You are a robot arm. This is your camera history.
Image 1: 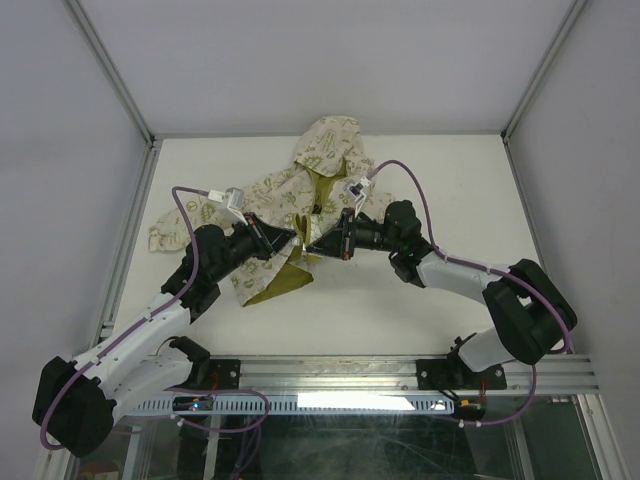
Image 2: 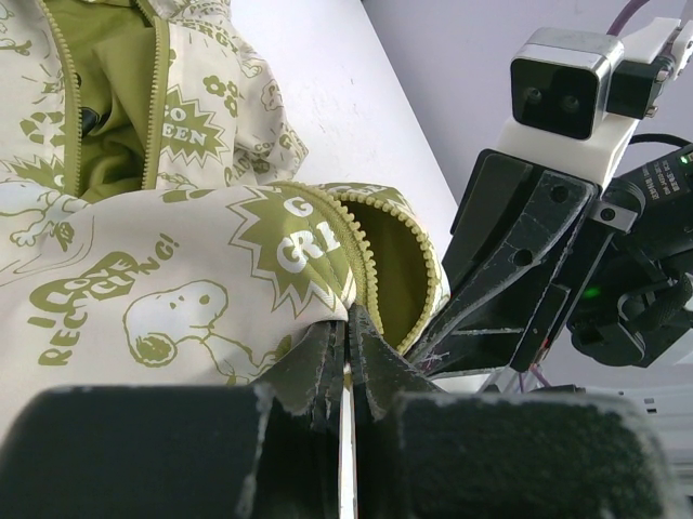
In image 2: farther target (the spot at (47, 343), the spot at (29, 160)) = the spot at (29, 160)
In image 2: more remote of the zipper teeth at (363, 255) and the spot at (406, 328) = the spot at (406, 328)
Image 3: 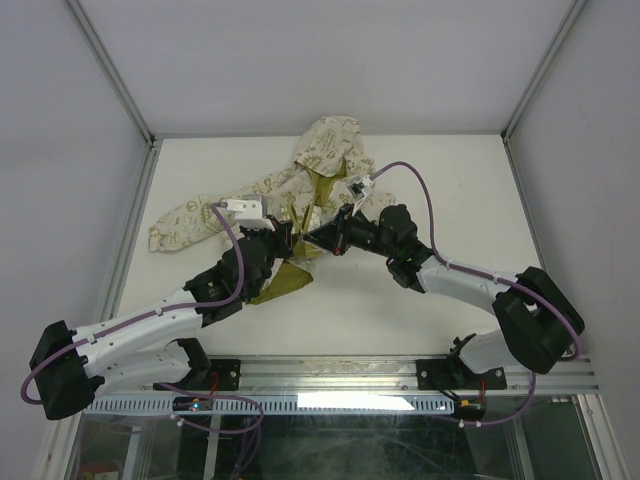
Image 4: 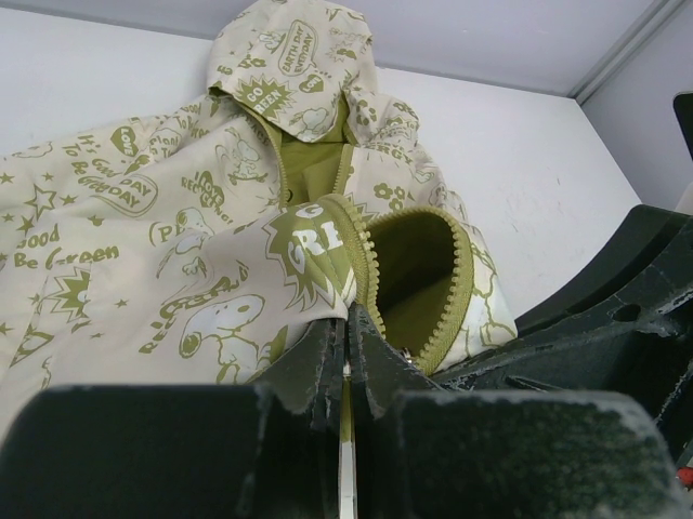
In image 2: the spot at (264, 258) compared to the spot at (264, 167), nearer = the spot at (264, 258)
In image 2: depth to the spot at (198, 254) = 14 cm
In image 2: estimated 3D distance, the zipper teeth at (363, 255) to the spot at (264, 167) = 25 cm
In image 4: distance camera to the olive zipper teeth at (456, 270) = 15 cm
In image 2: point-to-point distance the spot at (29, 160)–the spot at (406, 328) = 25 cm
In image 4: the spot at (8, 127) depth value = 38 cm
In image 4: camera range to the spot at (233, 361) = 14 cm
